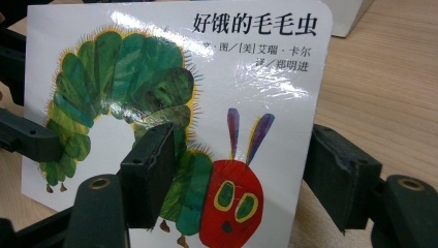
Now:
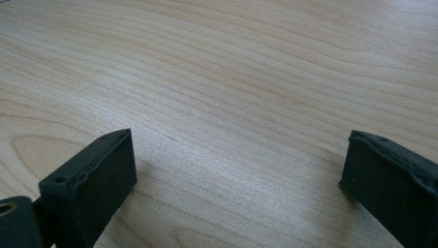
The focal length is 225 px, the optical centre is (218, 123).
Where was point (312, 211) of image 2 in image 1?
out of view
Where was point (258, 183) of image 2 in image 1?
out of view
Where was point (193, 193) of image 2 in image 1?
out of view
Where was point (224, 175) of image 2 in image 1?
out of view
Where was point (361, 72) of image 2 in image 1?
out of view
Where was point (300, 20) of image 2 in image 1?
out of view
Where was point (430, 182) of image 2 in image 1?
on the gripper
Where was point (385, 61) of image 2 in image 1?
out of view
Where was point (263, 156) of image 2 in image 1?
out of view
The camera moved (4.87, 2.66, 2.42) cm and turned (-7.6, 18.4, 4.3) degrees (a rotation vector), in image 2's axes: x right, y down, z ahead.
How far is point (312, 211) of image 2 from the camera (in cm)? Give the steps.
In image 1: out of view, so can't triangulate
Depth: about 8.9 cm
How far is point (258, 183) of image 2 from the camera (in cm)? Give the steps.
In image 1: out of view, so can't triangulate
Depth: about 9.5 cm
